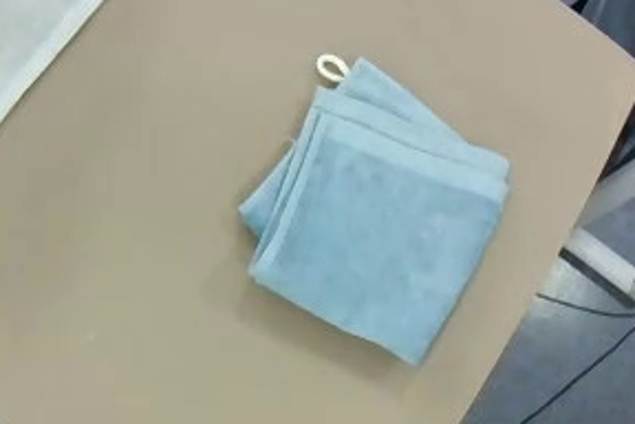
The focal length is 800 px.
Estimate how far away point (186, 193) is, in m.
0.626
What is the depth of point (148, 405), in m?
0.588
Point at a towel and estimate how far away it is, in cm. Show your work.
Position in the image: (375, 219)
Endpoints: (285, 155), (473, 270)
Span in pixels = sqrt((473 - 285)^2 + (270 - 155)^2) = 220 px
Physical span: about 17.3 cm
Distance from the camera = focal length * physical span / span in pixels = 800 * 17.3 / 220 = 62.9 cm
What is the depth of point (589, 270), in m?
1.573
